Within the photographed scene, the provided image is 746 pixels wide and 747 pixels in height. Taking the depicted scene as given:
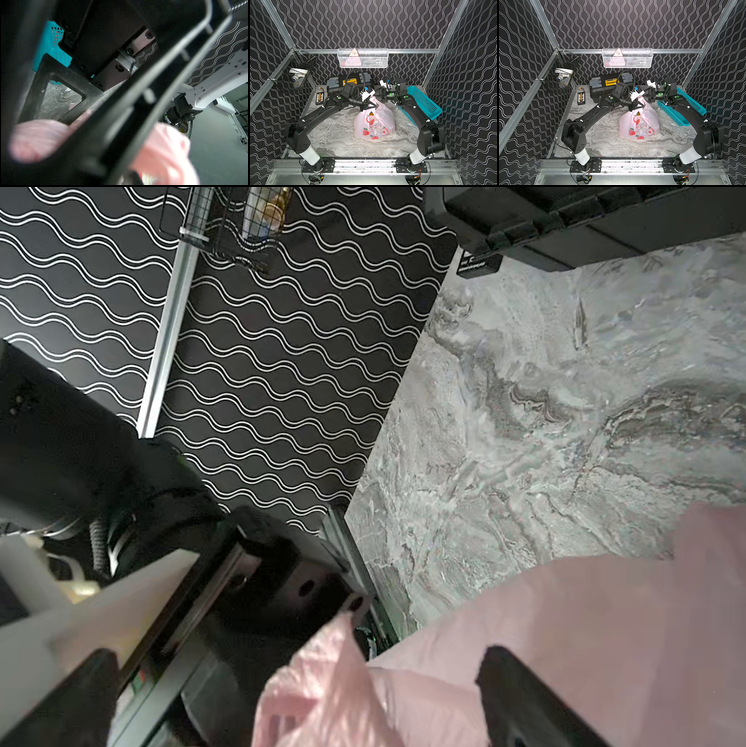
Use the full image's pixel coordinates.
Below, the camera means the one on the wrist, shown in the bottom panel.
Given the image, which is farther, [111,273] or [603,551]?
[111,273]

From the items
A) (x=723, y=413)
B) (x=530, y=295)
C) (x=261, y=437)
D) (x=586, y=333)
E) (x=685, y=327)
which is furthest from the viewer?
(x=261, y=437)

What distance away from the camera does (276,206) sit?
483mm

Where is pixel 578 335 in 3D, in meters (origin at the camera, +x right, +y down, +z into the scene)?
(0.195, -0.123, 0.446)

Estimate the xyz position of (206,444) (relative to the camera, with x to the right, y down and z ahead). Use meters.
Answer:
(-0.299, -0.038, 0.712)

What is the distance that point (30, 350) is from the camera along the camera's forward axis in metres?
0.542

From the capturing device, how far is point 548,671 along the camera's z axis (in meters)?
0.257

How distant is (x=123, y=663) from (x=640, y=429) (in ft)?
1.292

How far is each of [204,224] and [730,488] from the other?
2.034ft

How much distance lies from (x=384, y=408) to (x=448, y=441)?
25.2 cm

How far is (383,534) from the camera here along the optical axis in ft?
2.244

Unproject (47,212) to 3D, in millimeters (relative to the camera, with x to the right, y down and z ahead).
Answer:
(-441, -321, 485)

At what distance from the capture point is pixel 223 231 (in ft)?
1.909

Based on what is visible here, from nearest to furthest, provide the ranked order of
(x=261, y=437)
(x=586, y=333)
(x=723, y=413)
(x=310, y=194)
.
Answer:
(x=723, y=413) → (x=586, y=333) → (x=310, y=194) → (x=261, y=437)

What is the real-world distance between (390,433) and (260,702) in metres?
0.626

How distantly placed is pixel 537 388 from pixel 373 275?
1.177 ft

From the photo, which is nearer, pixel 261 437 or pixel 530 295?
pixel 530 295

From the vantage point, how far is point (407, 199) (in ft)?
2.201

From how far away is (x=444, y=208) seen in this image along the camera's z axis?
1.266 feet

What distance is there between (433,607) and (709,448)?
31.6cm

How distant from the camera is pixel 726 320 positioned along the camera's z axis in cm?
34.3

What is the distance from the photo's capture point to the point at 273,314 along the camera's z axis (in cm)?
66.5
